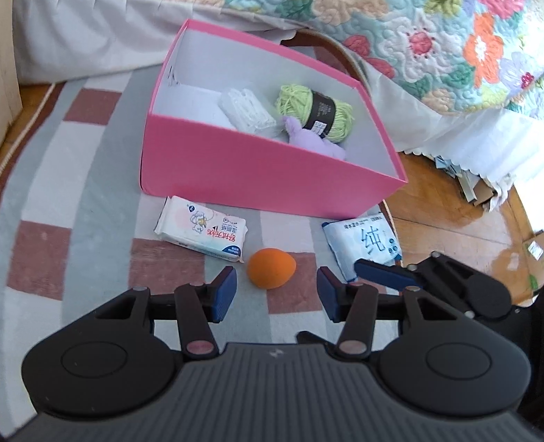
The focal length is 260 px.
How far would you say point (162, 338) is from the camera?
19.3 centimetres

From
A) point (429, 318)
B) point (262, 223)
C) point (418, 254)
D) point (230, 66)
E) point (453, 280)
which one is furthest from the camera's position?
point (418, 254)

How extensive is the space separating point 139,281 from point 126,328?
0.532ft

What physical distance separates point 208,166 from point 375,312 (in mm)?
181

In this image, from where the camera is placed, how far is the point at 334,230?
0.33 metres

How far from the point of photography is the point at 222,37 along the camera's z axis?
27.4cm

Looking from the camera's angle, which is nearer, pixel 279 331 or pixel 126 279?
pixel 126 279

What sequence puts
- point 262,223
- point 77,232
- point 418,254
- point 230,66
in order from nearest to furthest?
1. point 77,232
2. point 262,223
3. point 230,66
4. point 418,254

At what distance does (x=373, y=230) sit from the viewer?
13.88 inches

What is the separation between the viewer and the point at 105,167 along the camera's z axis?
232 millimetres

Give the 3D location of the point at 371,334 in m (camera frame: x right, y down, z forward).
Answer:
(0.028, 0.033, 0.066)

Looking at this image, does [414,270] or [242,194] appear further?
[242,194]

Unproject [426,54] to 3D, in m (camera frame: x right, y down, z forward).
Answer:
(0.248, -0.264, 0.298)

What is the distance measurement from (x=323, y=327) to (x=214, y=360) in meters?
0.24

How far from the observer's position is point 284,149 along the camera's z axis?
208mm

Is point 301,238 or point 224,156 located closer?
point 224,156

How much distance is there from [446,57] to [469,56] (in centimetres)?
5.6

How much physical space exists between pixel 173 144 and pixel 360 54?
0.35 meters

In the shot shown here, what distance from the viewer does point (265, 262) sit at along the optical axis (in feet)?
0.78

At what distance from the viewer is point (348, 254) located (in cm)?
31.3

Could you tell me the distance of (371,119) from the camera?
33.8cm

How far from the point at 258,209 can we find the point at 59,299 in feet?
0.76

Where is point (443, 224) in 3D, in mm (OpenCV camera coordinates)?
(419, 12, 538)
